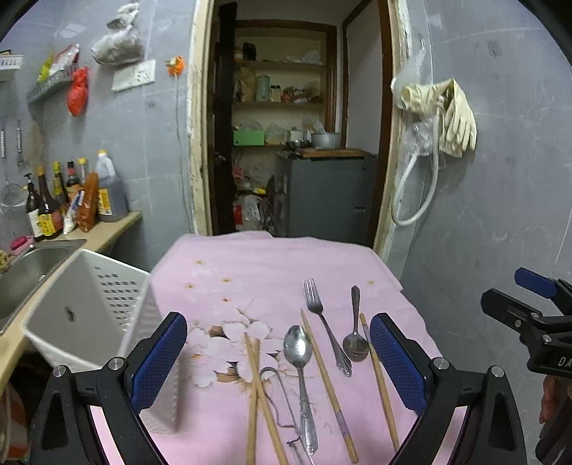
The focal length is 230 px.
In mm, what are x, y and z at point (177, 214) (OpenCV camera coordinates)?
(-380, -67, 754)

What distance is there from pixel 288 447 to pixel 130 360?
7.73 inches

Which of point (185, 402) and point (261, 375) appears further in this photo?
point (261, 375)

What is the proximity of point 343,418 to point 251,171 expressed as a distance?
2.000 m

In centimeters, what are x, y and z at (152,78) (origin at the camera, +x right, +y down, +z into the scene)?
(-42.7, -51.5, 54.0)

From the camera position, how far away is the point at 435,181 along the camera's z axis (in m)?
0.646

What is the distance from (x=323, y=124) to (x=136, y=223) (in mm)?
1650

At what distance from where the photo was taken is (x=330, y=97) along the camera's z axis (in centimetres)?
167.4

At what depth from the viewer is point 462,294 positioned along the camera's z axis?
21.73 inches

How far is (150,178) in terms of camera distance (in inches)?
26.97

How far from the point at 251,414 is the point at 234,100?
6.581 feet

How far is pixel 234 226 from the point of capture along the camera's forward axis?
1655 millimetres

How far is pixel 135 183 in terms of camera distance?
681 millimetres

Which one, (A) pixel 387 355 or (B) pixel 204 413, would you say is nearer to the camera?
(A) pixel 387 355

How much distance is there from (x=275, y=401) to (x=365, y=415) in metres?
0.104

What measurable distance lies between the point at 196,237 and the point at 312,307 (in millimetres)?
332

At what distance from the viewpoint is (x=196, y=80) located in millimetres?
588

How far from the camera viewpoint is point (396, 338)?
0.081m

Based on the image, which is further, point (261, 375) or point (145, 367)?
point (261, 375)

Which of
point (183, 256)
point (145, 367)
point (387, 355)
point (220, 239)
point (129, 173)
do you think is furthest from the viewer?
point (129, 173)

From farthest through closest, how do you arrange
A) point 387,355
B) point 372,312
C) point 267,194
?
1. point 267,194
2. point 372,312
3. point 387,355

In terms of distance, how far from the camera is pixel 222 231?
161.2 centimetres

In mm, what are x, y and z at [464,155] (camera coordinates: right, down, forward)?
(557, -251, 538)
